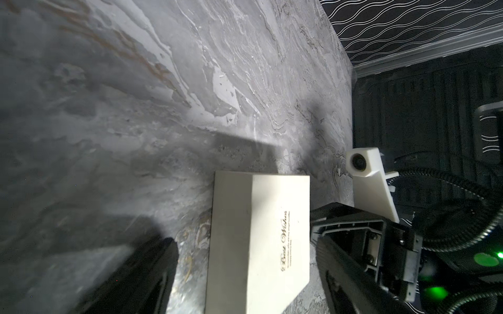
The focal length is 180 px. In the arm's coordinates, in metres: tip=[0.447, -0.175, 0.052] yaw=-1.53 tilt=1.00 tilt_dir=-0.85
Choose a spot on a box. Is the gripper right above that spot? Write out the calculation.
Box: pixel (258, 238)
Going straight down, the gripper lands at: (204, 231)
Error right in the image ≈ 0.016 m
Error up in the image ≈ -0.002 m
Image right, in the arm's axes = (cos(yaw), sin(yaw)) = (cos(-1.53), sin(-1.53)) = (0.041, -0.999)
Image up, in the arm's axes = (-sin(yaw), cos(yaw)) = (0.999, 0.041)
Move = error right × image right + error up × image up = 0.016 × (0.041, -0.999) + (-0.002) × (0.999, 0.041) = (-0.001, -0.016) m
Goal = tip + move = (0.447, -0.175) + (-0.001, -0.016) = (0.446, -0.191) m
Length of the move = √((-0.001)² + (-0.016)²) = 0.016 m
Lined up (within 0.02 m)? 0.016 < 0.02, so yes
